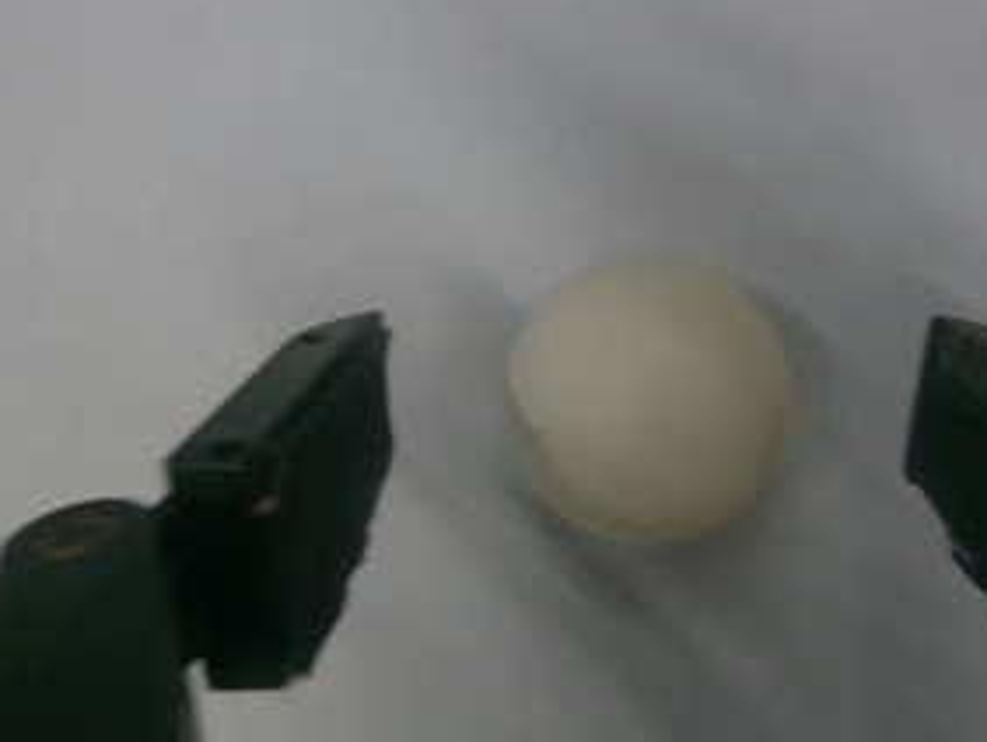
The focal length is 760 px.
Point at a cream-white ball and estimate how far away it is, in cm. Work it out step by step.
Position in the image: (649, 404)
Edges: (631, 265), (677, 541)
Span in the image = sqrt((677 - 631)**2 + (541 - 265)**2) = 280 px
Actual span ~ 3.7 cm
Depth = focal length * actual span / span in the image = 760 * 3.7 / 280 = 10.0 cm
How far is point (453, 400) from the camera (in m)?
0.133
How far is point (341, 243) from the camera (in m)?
0.138
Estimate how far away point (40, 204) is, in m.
0.141
